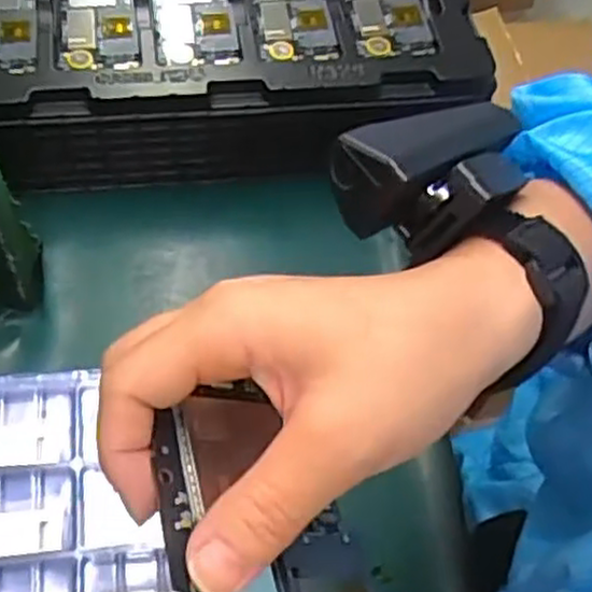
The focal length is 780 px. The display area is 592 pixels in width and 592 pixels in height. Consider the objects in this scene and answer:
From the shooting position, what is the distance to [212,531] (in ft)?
0.688

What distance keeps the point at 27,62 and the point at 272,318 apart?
470 mm

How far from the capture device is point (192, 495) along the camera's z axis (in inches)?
8.89

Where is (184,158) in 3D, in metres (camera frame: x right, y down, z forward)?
(-0.097, -0.120, 0.667)

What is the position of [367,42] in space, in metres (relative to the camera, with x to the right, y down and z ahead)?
(0.059, -0.212, 0.648)

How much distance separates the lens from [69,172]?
0.656 m

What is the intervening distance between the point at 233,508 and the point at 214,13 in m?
0.531

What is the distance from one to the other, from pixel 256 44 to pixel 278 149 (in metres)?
0.091

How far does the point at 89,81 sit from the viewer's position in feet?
1.941

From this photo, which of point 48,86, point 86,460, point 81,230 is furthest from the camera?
point 81,230

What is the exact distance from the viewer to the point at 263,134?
2.129 ft

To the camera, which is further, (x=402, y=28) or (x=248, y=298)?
(x=402, y=28)

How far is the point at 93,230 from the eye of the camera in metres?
0.659

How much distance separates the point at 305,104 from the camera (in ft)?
2.053

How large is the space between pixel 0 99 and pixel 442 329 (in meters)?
0.462

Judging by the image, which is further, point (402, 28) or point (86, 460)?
point (402, 28)

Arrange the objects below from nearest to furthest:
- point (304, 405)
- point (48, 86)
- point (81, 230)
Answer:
1. point (304, 405)
2. point (48, 86)
3. point (81, 230)

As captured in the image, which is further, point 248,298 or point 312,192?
point 312,192

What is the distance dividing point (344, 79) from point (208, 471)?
1.482 feet

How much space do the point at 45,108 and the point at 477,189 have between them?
0.432 meters

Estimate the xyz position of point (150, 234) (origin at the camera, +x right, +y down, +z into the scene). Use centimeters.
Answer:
(-12.8, -5.4, 67.4)

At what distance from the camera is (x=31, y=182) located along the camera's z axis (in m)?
0.657

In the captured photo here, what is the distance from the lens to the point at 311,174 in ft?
2.319
